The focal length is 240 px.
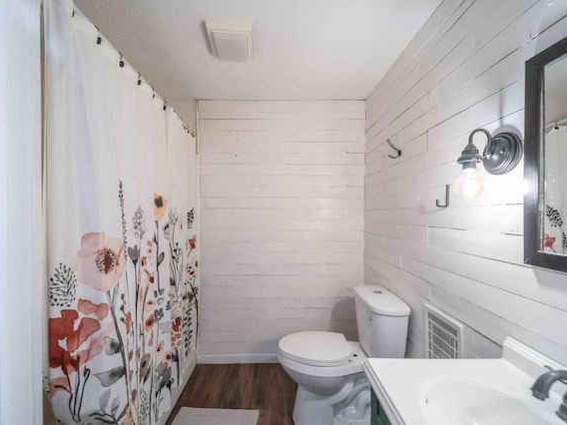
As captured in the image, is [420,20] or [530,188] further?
[420,20]

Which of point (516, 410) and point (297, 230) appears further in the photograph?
point (297, 230)

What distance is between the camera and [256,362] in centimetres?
211

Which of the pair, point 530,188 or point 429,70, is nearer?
point 530,188

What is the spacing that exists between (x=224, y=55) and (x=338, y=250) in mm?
1648

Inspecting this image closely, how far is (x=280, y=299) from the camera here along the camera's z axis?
2105mm

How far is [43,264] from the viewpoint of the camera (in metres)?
0.74

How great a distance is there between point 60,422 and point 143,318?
1.27ft

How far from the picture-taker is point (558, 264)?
657 millimetres

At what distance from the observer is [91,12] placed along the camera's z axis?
1.13 meters

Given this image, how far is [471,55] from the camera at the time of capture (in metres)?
0.98

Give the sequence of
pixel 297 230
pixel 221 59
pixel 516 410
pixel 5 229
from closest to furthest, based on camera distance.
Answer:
pixel 5 229
pixel 516 410
pixel 221 59
pixel 297 230

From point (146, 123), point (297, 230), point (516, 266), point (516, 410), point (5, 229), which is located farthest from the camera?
point (297, 230)

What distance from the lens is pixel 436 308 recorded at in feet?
3.80

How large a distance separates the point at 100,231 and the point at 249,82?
1.45 metres

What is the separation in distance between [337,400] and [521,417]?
1031mm

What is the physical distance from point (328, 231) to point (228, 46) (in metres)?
1.50

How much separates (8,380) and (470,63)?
172cm

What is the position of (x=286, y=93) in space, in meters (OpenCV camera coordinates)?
(0.02, -0.95, 1.96)

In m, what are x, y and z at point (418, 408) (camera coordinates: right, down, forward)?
(0.33, 0.49, 0.62)

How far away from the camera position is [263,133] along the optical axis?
209cm

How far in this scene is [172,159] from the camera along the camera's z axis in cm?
147

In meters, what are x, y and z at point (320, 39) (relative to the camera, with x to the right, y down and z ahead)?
(0.20, -0.95, 1.34)
